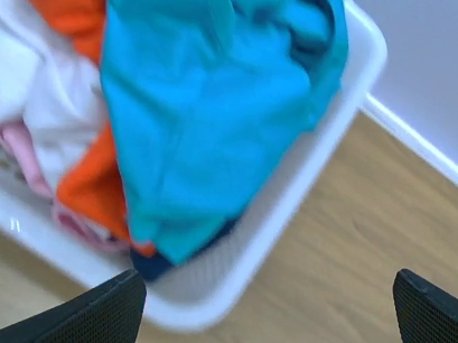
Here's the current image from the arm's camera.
Looking at the gripper, you'd find the white strip @ (x=377, y=111) off to the right in this shot.
The side of the image the white strip @ (x=377, y=111) must move toward to reach the pink cloth @ (x=15, y=137) is the left.
In distance from the camera, the white lattice basket @ (x=218, y=285) compared with the white strip @ (x=377, y=111) is closer.
